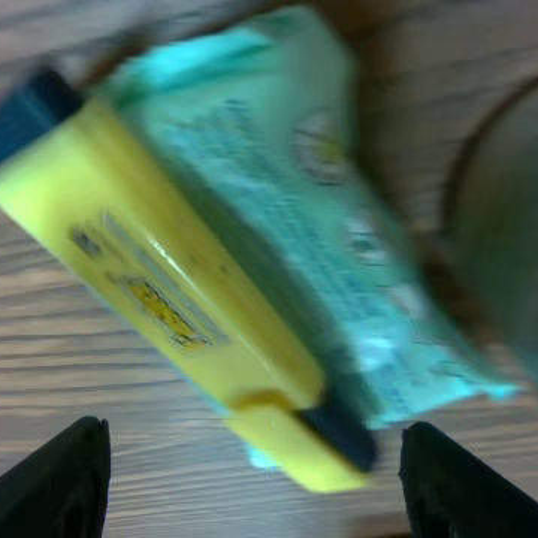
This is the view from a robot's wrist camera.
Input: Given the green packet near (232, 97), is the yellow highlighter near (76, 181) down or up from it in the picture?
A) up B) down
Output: B) down
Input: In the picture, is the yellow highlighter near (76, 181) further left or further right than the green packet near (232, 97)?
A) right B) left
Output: B) left
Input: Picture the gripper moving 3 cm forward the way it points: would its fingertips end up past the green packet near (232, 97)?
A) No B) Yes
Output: B) Yes
